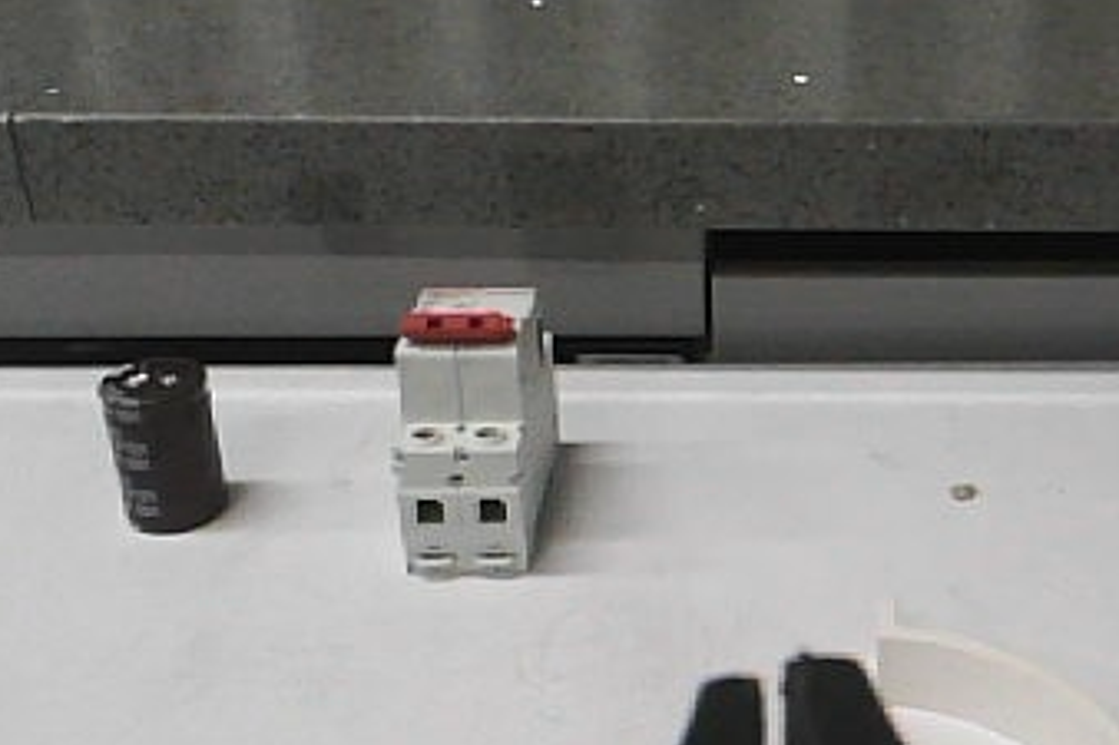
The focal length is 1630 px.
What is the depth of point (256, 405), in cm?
56.9
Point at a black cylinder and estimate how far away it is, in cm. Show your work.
Position in the image: (160, 442)
Edge pixels: (146, 358), (181, 530)
Span in pixels = √((181 - 146)² + (530 - 358)²) = 176 px
Physical span ≈ 5.3 cm
Distance = focal length · physical span / span in pixels = 1630 · 5.3 / 176 = 49.1 cm
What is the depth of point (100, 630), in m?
0.448
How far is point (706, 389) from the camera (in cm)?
57.7
